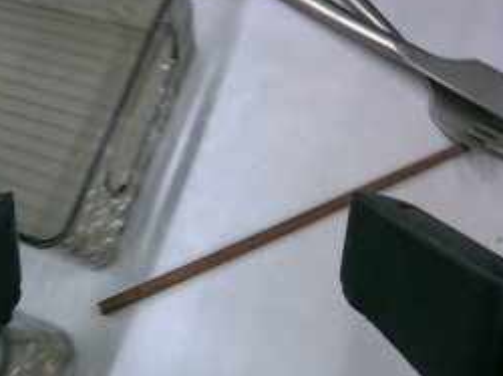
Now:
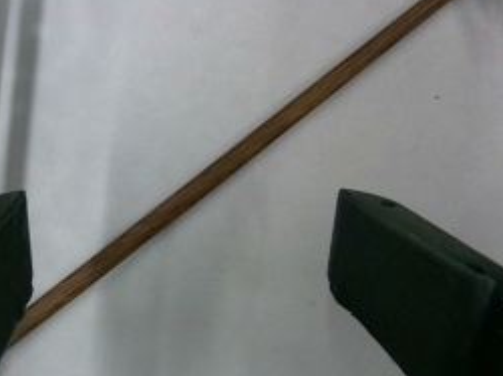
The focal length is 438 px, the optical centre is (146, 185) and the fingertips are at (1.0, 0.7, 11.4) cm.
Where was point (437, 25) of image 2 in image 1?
[443, 169]
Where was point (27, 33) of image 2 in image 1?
[200, 119]
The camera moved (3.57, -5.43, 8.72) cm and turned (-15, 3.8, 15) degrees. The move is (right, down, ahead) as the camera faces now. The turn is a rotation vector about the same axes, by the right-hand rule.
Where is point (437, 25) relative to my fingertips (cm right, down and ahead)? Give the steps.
Match in image 1: (443, 169)
Lens distortion: small
Without the rotation = (443, 169) rotated by (15, -3.8, -15) degrees = (391, -22)
Parallax in y = -22 − 25 = -47 px
Pixels from centre = -22 − 185 = -207 px
Depth = (focal length × move down − pixels from centre × move ahead) / parallax = (438 × (-5.43) − (-207) × 8.72) / (-47) = (-2378.34 − (-1805.04)) / (-47) = -573.3 / (-47) = 12.2 cm
Right of the camera = (x − centre x) × depth / focal length = (437 − 146) × 12.2 / 438 = 8.1 cm
Down from the camera = (y − centre y) × depth / focal length = (25 − 185) × 12.2 / 438 = -4.5 cm
Offset = (right, down, depth) − fingertips = (8.1, -4.5, 12.2) − (1.0, 0.7, 11.4) = (7.1, -5.2, 0.8) cm
Between the fingers? no
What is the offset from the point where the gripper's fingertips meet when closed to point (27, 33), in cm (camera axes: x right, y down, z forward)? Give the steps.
Match in image 1: (200, 119)
Lens distortion: small
Without the rotation = (200, 119) rotated by (15, -3.8, -15) degrees = (138, -13)
Parallax in x = 138 − 27 = 111 px
Pixels from centre = 138 − 146 = -8 px
Depth = (focal length × move right − pixels from centre × move ahead) / parallax = (438 × 3.57 − (-8) × 8.72) / 111 = (1563.66 − (-69.76)) / 111 = 1633.42 / 111 = 14.7 cm
Right of the camera = (x − centre x) × depth / focal length = (27 − 146) × 14.7 / 438 = -4.0 cm
Down from the camera = (y − centre y) × depth / focal length = (33 − 185) × 14.7 / 438 = -5.1 cm
Offset = (right, down, depth) − fingertips = (-4.0, -5.1, 14.7) − (1.0, 0.7, 11.4) = (-5.0, -5.8, 3.3) cm
Between the fingers? no
